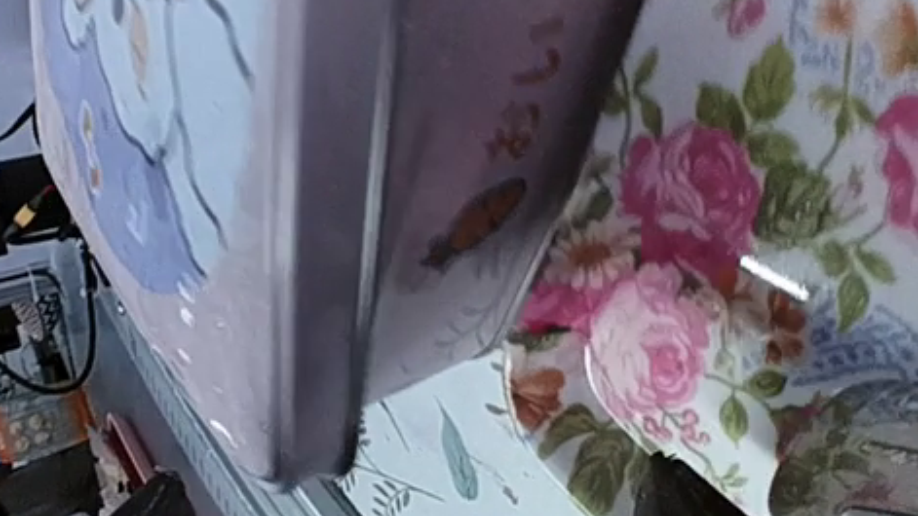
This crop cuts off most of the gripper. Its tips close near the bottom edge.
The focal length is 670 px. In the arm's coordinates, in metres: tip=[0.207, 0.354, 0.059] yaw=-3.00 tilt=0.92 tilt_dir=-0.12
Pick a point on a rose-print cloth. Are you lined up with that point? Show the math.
Rose-print cloth: at (817, 125)
Going straight down, the gripper lands at: (614, 388)
Gap right in the picture ≈ 0.033 m
Gap up in the picture ≈ 0.057 m
Picture right, in the arm's axes = (cos(yaw), sin(yaw)) = (cos(-3.00), sin(-3.00)) = (-0.990, -0.141)
Picture up, in the arm's axes = (-sin(yaw), cos(yaw)) = (0.141, -0.990)
Move = gap right × picture right + gap up × picture up = 0.033 × (-0.990, -0.141) + 0.057 × (0.141, -0.990) = (-0.025, -0.061) m
Target = tip + move = (0.207, 0.354) + (-0.025, -0.061) = (0.182, 0.293) m
Distance to move = √((-0.025)² + (-0.061)²) = 0.066 m
Lined up (within 0.02 m)? 0.066 ≥ 0.02, so no
